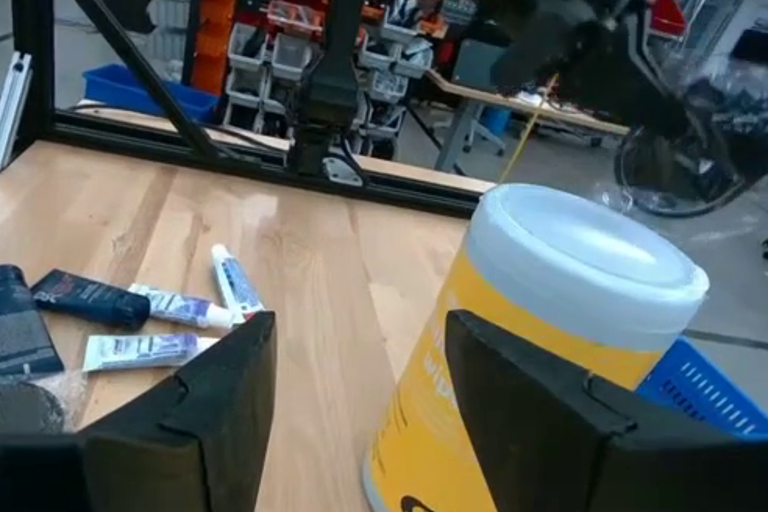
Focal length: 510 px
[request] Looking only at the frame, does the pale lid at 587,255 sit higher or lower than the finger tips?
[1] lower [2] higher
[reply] [2] higher
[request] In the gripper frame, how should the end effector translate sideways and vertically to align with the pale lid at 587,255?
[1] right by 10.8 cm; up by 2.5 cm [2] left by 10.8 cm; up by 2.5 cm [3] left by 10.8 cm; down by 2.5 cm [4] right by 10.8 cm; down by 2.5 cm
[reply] [4] right by 10.8 cm; down by 2.5 cm
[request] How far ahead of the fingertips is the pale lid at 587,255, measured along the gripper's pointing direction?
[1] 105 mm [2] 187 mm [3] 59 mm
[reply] [1] 105 mm
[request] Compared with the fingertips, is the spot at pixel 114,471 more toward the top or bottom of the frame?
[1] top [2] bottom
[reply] [2] bottom
